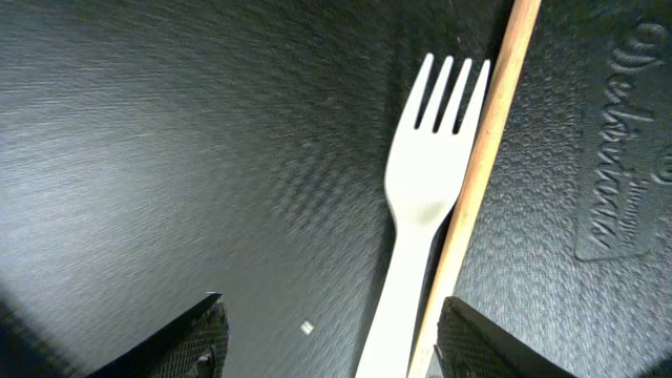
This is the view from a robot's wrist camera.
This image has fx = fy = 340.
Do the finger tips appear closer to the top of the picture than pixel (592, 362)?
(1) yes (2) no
1
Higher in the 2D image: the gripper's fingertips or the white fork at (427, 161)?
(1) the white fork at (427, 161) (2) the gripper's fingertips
1
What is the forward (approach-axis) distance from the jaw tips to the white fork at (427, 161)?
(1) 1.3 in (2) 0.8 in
1
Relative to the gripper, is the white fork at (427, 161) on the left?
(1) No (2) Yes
1
